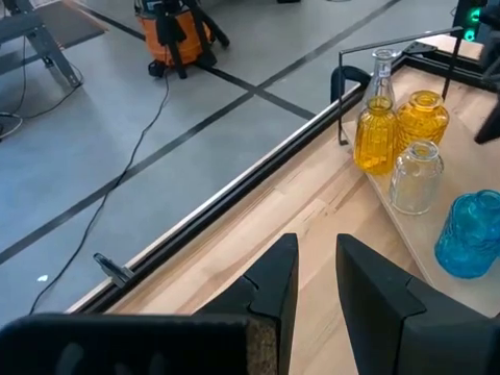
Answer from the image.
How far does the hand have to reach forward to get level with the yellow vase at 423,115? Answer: 38 cm.
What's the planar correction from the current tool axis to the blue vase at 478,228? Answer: 18 cm right, 10 cm down.
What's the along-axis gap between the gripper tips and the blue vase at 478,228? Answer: 21 cm.
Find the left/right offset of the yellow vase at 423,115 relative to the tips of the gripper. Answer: 17 cm right.
